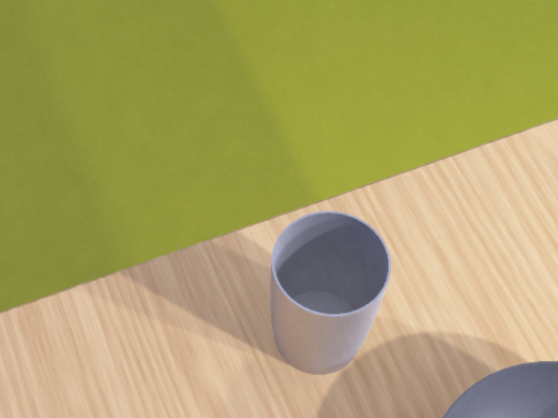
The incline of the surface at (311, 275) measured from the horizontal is 86 degrees.
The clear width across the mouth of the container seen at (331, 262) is 1.9 inches.
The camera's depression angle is 58 degrees.
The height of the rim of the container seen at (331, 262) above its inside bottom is 2.8 inches.
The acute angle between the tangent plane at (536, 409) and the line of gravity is 49 degrees.
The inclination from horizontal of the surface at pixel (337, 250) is 88 degrees.
